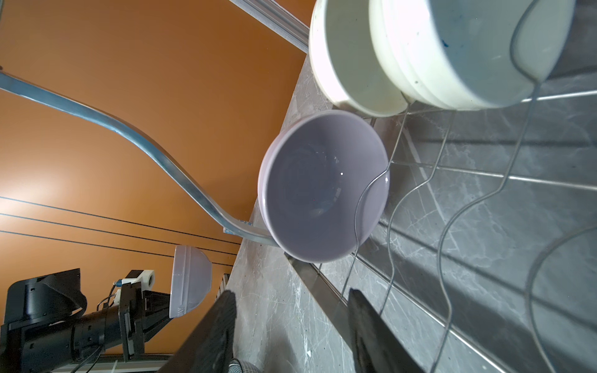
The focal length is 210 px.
Which one is more distant from the lens: the point at (243, 224) or the point at (519, 348)? Answer: the point at (243, 224)
Depth to the point at (109, 225), please. A rough figure will do. Don't use digits. Answer: five hundred thirty-five millimetres
camera to the point at (335, 219) distance pls
A rough figure will do. Don't use digits. Answer: two hundred one millimetres
From where the camera stands, is the point at (73, 334) or the point at (357, 215) closer? Answer: the point at (357, 215)
What's the depth to the point at (415, 220)? A rough figure will do. Don't use digits. Answer: one hundred eighty-eight millimetres
